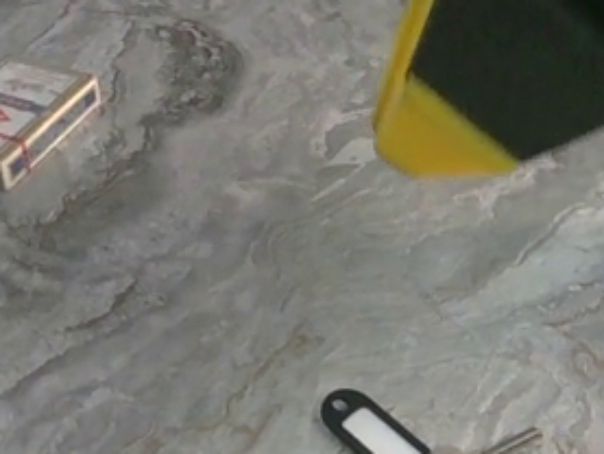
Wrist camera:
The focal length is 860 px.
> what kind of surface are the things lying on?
a grey, marble-look surface
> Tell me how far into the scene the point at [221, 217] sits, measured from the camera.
Roughly 408 mm.
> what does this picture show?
a grey marbled surface with a small box at the left edge, a black tag with a white label and a bit of metal at the bottom, and a black and yellow object at the top right.
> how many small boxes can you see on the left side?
just one
